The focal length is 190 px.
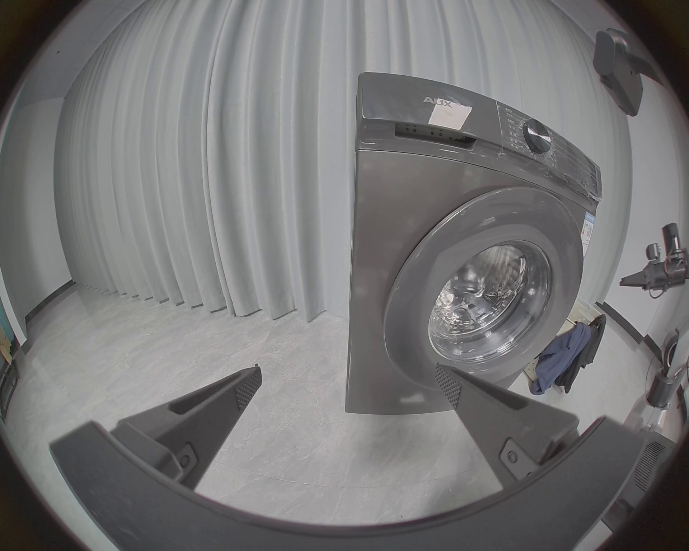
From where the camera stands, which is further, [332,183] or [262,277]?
[262,277]

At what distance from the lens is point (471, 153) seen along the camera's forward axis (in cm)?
20.8

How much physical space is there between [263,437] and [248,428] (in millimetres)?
64

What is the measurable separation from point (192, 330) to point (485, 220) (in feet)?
4.173

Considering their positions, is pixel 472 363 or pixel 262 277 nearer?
pixel 472 363

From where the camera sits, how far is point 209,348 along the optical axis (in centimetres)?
74.3

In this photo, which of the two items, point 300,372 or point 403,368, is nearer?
point 403,368

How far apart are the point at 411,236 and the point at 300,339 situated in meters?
0.757

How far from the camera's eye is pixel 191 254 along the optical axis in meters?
0.806

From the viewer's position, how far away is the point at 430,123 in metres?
0.191

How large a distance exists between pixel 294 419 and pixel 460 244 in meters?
0.680

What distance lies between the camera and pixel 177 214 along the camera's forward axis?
0.749 meters

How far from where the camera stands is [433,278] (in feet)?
0.905

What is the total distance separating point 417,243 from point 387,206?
2.96 inches

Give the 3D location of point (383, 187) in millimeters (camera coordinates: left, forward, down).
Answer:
(-56, 247, -124)

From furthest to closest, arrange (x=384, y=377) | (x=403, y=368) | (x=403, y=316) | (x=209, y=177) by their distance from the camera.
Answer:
(x=209, y=177) → (x=384, y=377) → (x=403, y=368) → (x=403, y=316)

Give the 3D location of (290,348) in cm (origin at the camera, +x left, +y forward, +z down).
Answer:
(24.5, 80.9, 33.7)

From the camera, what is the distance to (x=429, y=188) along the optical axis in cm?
24.1

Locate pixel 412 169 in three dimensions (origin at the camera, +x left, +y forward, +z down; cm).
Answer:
(-9.5, 23.1, -14.8)

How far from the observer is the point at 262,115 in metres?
0.581

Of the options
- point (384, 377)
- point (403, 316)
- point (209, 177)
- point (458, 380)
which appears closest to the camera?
point (458, 380)

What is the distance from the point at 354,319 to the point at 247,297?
2.669 ft

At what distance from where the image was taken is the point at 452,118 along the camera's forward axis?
7.29 inches
